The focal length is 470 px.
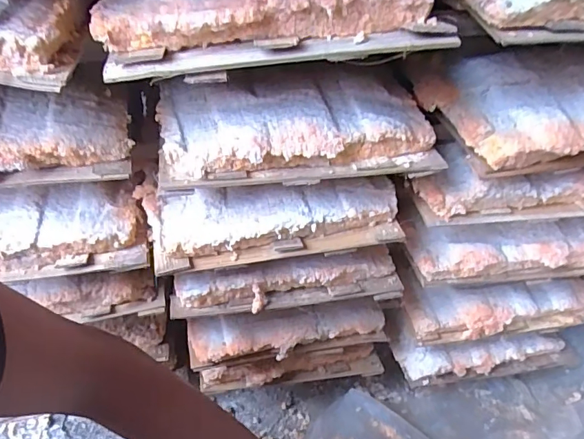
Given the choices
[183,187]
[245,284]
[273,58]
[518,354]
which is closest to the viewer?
[273,58]

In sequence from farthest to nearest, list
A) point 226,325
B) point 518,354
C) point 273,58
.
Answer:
1. point 518,354
2. point 226,325
3. point 273,58

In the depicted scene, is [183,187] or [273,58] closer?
[273,58]

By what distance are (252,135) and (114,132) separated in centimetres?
11.5

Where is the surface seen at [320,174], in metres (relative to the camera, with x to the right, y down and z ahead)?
(0.022, -0.034, 0.371)

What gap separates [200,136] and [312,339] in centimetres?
26.2

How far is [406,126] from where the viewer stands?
0.38 metres

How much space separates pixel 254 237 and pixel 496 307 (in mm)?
311

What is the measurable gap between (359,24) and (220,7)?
8.8 centimetres

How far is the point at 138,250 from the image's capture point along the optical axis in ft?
1.31

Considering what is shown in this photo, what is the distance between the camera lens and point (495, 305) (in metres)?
0.54

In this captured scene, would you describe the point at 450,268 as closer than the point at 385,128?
No

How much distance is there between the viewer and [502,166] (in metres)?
0.39

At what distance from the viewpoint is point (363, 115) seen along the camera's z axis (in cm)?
38.7

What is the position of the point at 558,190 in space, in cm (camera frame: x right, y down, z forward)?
(23.9, -2.4, 43.6)

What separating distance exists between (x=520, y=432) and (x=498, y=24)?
443mm

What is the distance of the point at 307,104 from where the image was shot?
0.38 m

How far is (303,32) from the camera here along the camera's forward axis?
315mm

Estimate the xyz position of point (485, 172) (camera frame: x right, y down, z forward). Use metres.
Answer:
(0.158, -0.037, 0.395)

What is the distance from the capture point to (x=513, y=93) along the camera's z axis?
1.359 ft

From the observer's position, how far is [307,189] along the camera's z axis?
425mm

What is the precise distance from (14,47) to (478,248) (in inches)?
16.45
